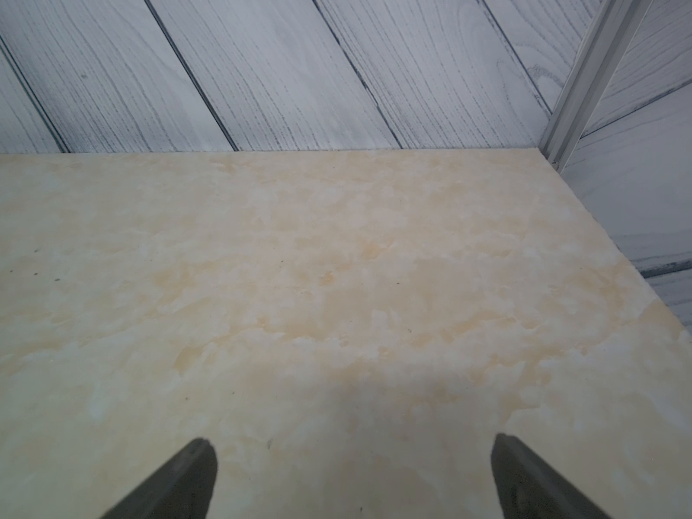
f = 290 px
The surface at (565, 247) appears at a camera distance of 25.5 cm.
The Euclidean distance from the surface at (405, 300) to the surface at (565, 247) measures 16.0 cm.
Along the camera's viewing axis, the surface at (274, 91) is 36.4 cm out.
From the viewpoint of this photo, the surface at (568, 452) is 14.9 cm away.
